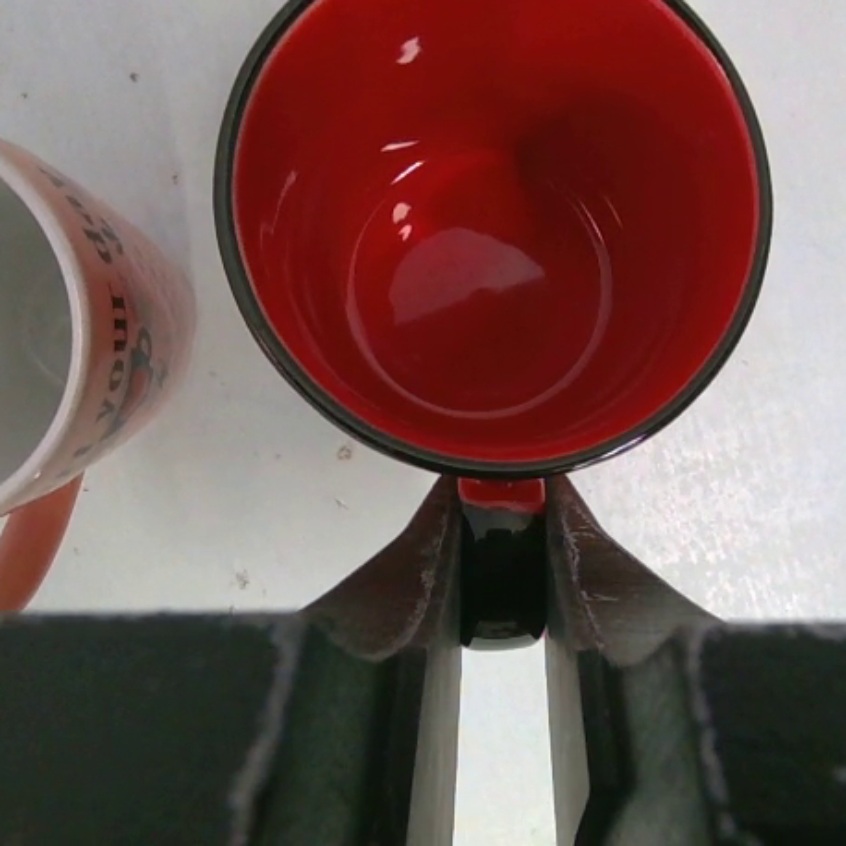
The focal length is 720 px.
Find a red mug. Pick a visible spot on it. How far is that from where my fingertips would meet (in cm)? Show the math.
Where the fingertips would meet: at (509, 494), depth ≈ 14.9 cm
Red mug: at (494, 180), depth ≈ 16.8 cm
Forward = object depth - fingertip depth = 16.8 - 14.9 = 1.9 cm
Right of the fingertips ≈ -0.4 cm
Down from the fingertips ≈ -7.1 cm
Distance = √(forward² + right² + down²) = √(1.9² + (-0.4)² + (-7.1)²) = 7.4 cm
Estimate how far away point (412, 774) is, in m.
0.062
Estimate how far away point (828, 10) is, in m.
0.206
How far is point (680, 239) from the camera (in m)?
0.139
